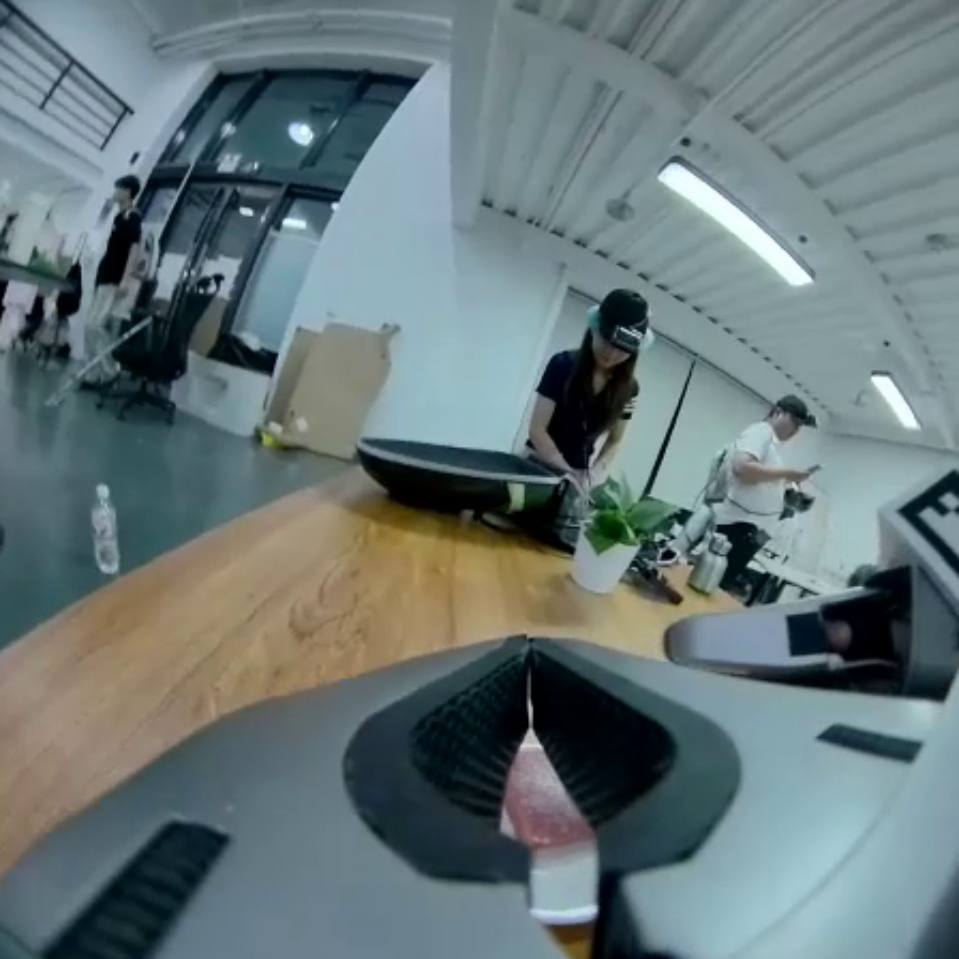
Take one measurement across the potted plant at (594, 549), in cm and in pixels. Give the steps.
Actual span ~ 17.0 cm
Edges: (573, 577), (634, 500)
Apparent span = sqrt((634 - 573)**2 + (577 - 500)**2) = 98 px
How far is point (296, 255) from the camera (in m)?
2.60
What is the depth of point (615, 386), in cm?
102.9
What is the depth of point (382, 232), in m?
2.52
